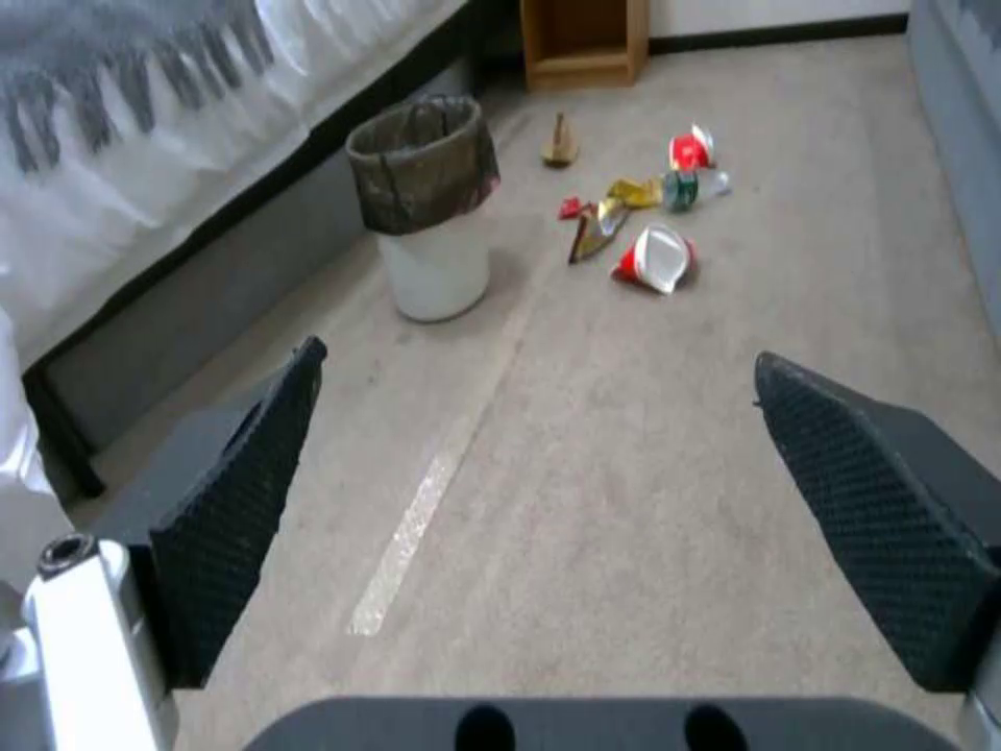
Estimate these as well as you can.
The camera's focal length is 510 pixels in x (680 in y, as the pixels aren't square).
**Tell me how far into the scene the trash can at pixel x=422, y=158 sits, measured from the camera. No need to be exact. Reply in plain English.**
Seen from the camera, the trash can at pixel x=422, y=158 lies at a depth of 32 in.

**For a two-finger grasp, how wide is the trash can at pixel x=422, y=158? No need to be exact. Reply in plain English.**
Measured across, the trash can at pixel x=422, y=158 comes to 9 in.

